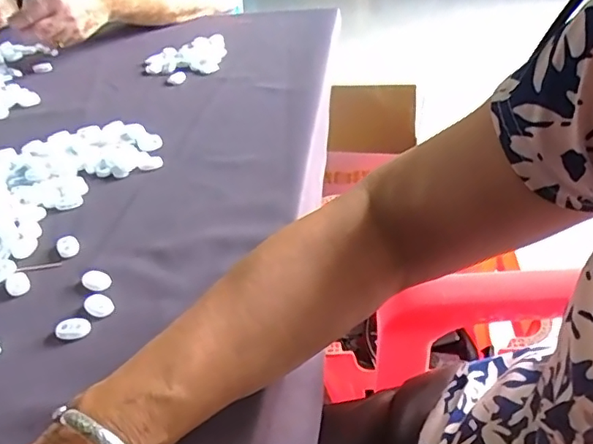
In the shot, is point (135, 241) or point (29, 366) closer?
point (29, 366)

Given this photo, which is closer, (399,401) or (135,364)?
(135,364)

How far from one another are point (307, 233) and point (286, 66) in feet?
1.39

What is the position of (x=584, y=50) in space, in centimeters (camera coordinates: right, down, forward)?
(13.0, -7.8, 24.6)

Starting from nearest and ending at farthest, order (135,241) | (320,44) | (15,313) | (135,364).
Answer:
(135,364) < (15,313) < (135,241) < (320,44)

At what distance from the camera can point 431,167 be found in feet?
1.11

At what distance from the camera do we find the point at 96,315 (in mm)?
407

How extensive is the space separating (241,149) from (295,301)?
27.3cm

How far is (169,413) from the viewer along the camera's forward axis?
29.1 centimetres

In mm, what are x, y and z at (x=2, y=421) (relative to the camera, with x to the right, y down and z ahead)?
(-178, 122, 348)

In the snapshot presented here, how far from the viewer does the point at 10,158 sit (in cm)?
58.3

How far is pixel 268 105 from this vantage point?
24.73 inches

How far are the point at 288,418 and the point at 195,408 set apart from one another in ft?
0.38

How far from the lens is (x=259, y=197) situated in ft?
1.64

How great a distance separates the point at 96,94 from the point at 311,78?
10.05 inches

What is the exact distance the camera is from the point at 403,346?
0.44 m

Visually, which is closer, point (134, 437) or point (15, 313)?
point (134, 437)

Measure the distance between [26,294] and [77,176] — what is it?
0.14 meters

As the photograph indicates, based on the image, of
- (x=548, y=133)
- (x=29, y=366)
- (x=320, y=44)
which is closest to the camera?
(x=548, y=133)

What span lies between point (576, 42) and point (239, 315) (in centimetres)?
22.3

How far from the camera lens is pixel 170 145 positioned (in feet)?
1.89

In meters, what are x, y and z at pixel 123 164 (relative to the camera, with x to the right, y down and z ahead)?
(-0.164, -0.054, 0.551)

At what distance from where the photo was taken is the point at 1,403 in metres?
0.36
